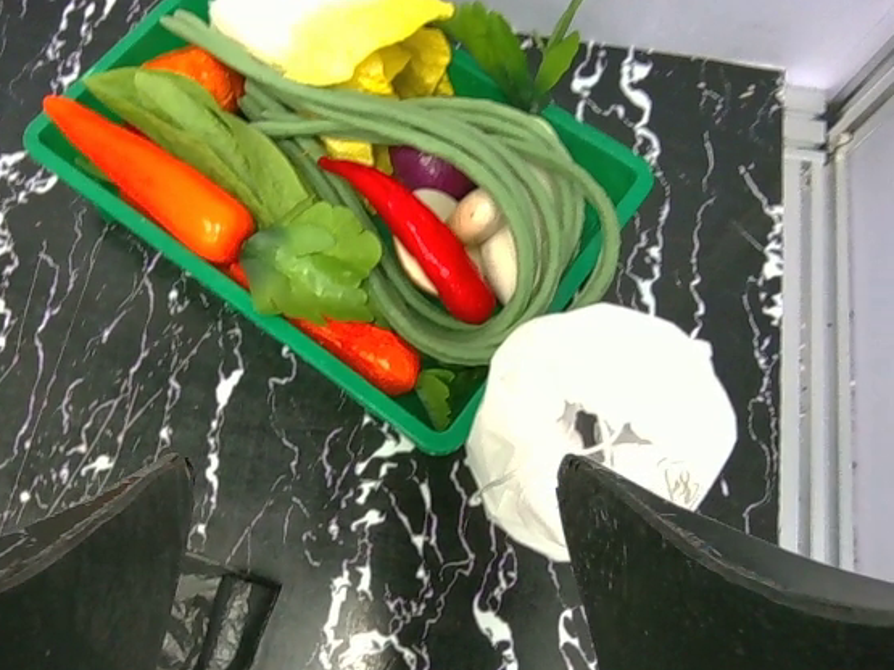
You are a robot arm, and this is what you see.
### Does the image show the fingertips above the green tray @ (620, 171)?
No.

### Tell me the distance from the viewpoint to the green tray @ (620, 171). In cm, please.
It's roughly 42.4 cm from the lens.

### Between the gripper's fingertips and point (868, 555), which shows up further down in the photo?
In the photo, point (868, 555) appears further down.

